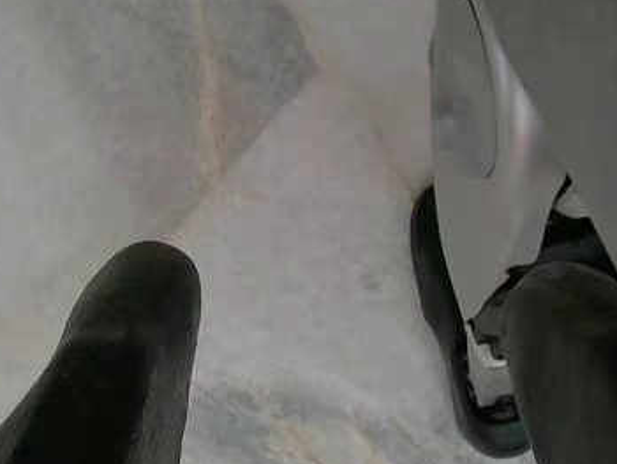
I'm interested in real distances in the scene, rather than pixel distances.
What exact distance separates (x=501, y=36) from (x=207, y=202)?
0.382m

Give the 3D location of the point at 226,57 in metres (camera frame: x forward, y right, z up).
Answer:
(0.536, -0.062, 0.129)

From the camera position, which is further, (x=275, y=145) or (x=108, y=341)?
(x=275, y=145)

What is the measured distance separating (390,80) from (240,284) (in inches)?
7.42

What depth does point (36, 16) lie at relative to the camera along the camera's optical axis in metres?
0.548

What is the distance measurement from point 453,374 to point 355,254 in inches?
4.44

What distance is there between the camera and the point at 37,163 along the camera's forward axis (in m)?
0.555

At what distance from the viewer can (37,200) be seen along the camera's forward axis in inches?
21.90

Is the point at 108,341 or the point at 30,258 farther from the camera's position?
the point at 30,258

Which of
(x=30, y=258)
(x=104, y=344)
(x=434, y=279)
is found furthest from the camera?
(x=30, y=258)

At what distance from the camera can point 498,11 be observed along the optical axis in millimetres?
182

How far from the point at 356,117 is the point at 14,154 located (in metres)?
0.266

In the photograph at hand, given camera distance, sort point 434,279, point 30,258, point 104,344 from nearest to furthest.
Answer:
point 104,344 → point 434,279 → point 30,258

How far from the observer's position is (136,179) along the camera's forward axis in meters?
0.548

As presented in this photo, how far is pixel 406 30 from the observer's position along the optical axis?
521 mm

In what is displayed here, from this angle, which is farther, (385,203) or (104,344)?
(385,203)

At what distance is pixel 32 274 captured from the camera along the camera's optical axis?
0.560 meters

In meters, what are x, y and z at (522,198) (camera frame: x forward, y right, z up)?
(0.225, 0.067, 0.010)

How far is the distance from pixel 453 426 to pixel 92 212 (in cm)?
32.1

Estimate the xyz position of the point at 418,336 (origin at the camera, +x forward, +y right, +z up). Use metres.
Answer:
(0.535, 0.082, -0.078)

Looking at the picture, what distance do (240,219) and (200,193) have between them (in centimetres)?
3.7

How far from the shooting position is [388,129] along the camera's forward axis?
1.732ft

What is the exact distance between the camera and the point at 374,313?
0.537 metres
